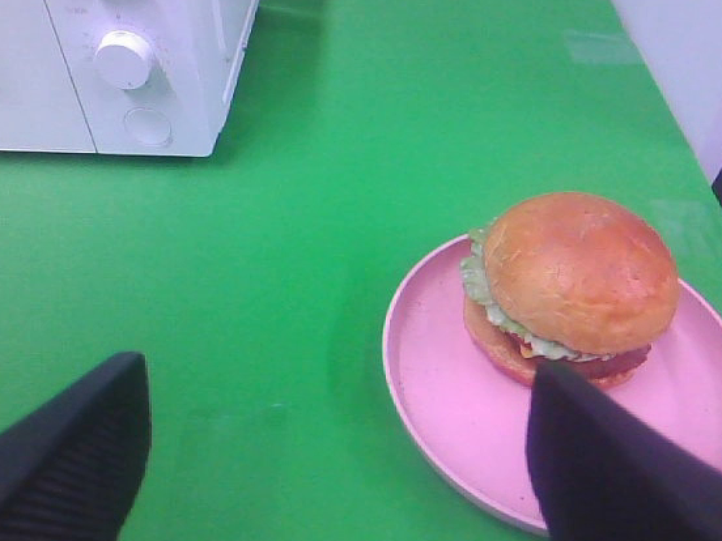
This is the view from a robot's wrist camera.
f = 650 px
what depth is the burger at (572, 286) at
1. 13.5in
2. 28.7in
1.
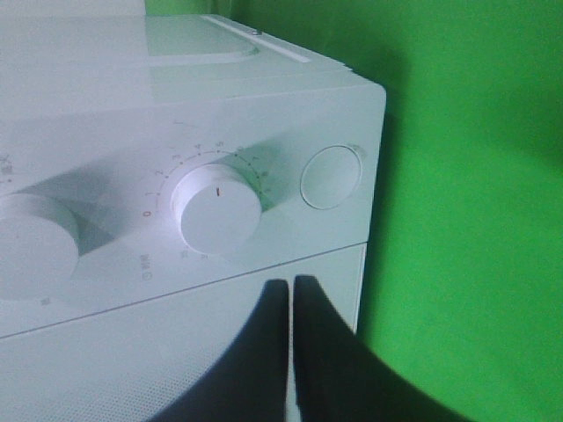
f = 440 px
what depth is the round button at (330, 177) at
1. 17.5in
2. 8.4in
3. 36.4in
2.
